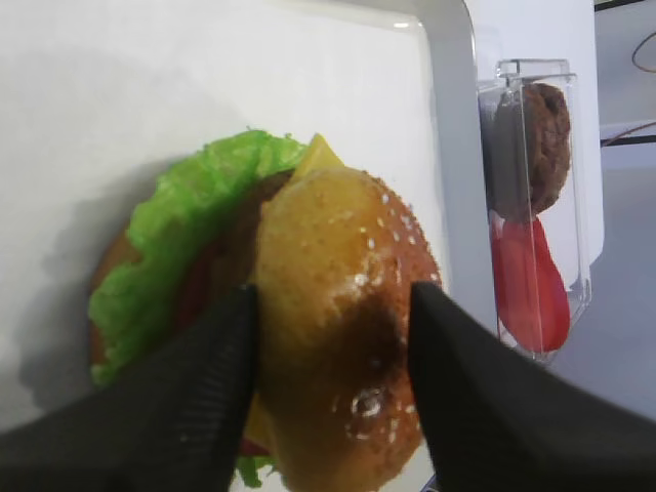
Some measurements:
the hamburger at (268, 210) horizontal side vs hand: left
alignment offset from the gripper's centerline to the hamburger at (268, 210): left 16 mm, up 29 mm
